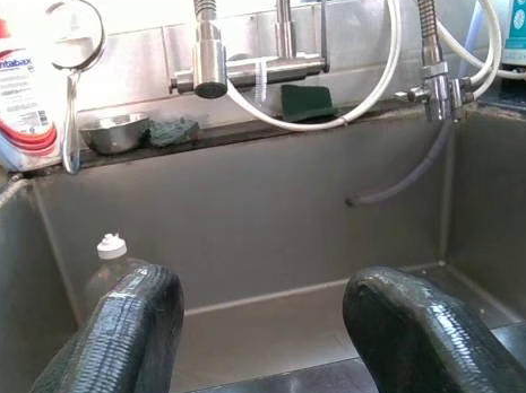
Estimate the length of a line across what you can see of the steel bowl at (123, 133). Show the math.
True span ≈ 7.0 cm
Endpoints: (84, 141), (147, 129)
Span in the image = √((147 - 84)² + (141 - 129)²) = 64 px
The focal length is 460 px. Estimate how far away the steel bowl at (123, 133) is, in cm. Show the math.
Distance = focal length × true span / span in the image = 460 × 7.0 / 64 = 50.3 cm
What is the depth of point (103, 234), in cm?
54.8
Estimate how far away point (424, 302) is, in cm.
7.4
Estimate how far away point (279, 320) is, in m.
0.580
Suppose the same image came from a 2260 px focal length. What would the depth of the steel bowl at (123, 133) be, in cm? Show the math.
Distance = focal length × true span / span in the image = 2260 × 7.0 / 64 = 247.2 cm
